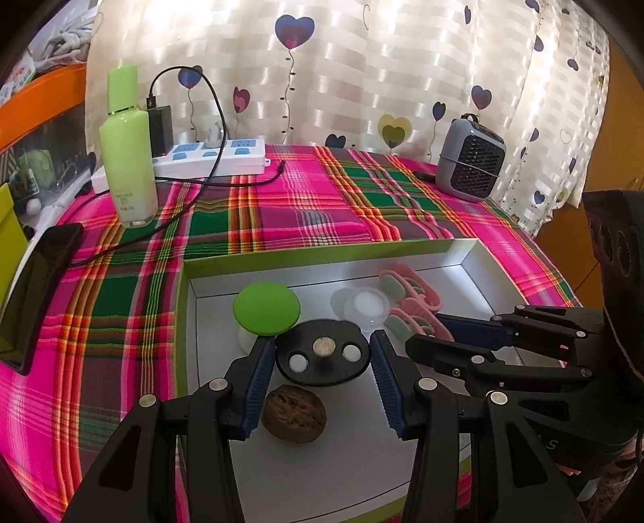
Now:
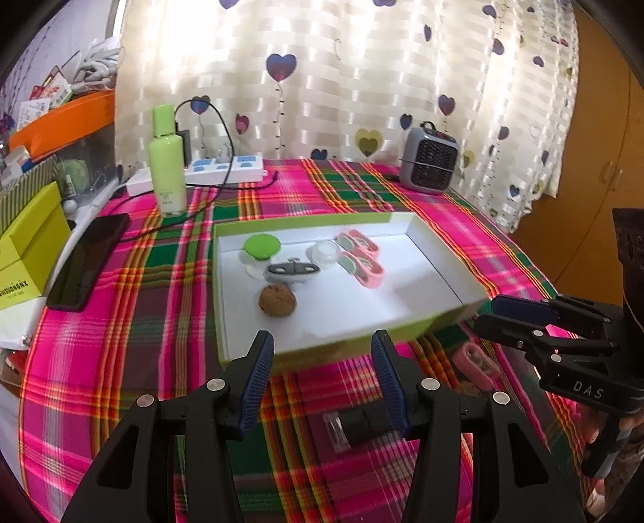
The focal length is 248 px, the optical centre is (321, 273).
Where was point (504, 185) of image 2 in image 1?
[528, 190]
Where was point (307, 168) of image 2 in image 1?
[322, 158]
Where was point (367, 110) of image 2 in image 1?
[395, 93]
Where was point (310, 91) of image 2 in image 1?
[329, 62]
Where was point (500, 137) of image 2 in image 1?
[531, 139]
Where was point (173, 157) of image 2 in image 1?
[134, 141]
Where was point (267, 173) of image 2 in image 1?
[270, 163]
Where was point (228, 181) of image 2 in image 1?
[217, 174]
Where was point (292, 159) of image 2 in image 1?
[302, 146]
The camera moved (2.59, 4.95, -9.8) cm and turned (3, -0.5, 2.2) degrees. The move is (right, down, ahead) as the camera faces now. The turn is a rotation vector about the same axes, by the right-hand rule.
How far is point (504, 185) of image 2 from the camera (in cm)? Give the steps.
In image 1: (528, 190)
Lens distortion: too large to triangulate
Estimated depth ≈ 71.8 cm
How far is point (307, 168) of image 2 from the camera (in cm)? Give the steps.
In image 1: (322, 158)
Lens distortion: too large to triangulate
Estimated depth ≈ 46.2 cm
